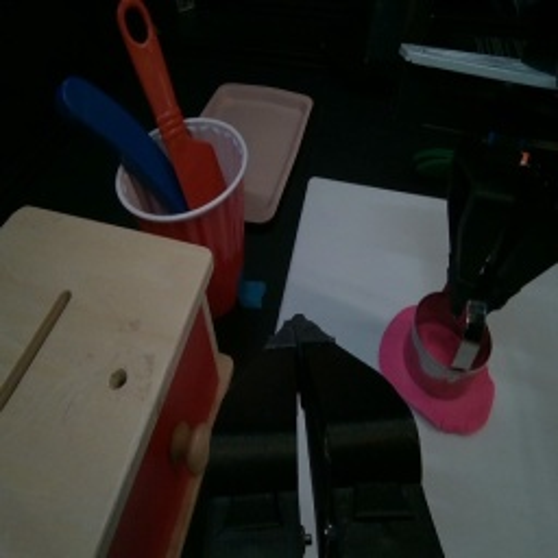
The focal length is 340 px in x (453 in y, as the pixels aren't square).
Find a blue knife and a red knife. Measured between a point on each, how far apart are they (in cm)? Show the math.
Blue knife: pixel (110, 120), depth: about 23.5 cm
Red knife: pixel (149, 77), depth: about 25.2 cm
Gap in the image plane: about 3.7 cm
Depth gap = 25.2 - 23.5 = 1.7 cm
Straight-line distance = sqrt(gap in the image plane^2 + depth gap^2) = sqrt(3.7^2 + 1.7^2) = 4.1 cm
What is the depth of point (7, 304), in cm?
19.2
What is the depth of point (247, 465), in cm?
7.1
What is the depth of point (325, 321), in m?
0.31
